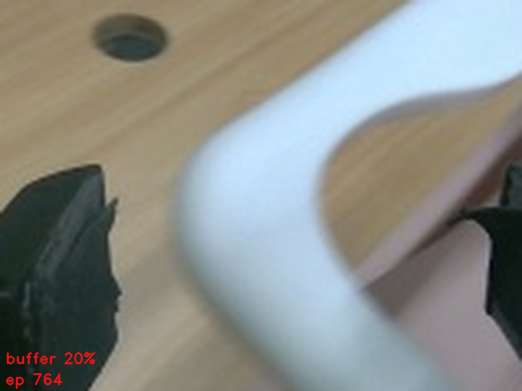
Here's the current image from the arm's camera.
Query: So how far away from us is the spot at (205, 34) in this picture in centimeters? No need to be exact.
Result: 48 centimeters
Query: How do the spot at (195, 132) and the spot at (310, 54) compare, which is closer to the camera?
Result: The spot at (195, 132)
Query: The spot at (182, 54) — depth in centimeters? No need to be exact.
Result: 47 centimeters
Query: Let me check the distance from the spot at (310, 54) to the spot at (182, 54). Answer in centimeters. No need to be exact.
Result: 9 centimeters
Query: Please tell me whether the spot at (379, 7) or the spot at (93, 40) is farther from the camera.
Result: The spot at (379, 7)
